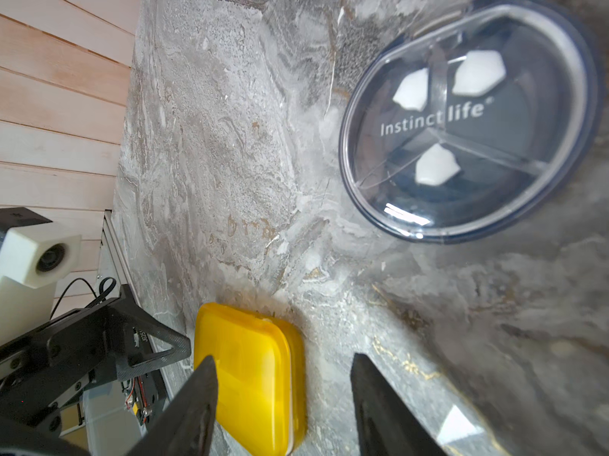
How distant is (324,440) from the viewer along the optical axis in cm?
14.3

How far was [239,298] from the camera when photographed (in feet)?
0.645

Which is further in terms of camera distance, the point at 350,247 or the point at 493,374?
the point at 350,247

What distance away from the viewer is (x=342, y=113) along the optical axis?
0.443ft

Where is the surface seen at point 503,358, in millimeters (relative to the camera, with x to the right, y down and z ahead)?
(69, 42, 94)

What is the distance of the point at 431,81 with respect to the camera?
0.093 metres

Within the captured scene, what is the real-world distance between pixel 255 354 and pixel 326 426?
2.07 inches

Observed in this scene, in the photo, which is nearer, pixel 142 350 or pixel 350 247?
pixel 350 247

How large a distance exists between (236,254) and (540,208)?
0.173m

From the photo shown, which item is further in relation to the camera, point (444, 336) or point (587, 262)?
point (444, 336)

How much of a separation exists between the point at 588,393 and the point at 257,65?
0.219 metres

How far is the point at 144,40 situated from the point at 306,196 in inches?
15.33

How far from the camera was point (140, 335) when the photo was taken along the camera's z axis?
211mm

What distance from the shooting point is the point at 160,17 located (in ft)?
1.016

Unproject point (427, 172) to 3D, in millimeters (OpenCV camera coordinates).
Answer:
(46, -20, 99)

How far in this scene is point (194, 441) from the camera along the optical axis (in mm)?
71

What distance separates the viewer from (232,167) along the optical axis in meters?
0.202
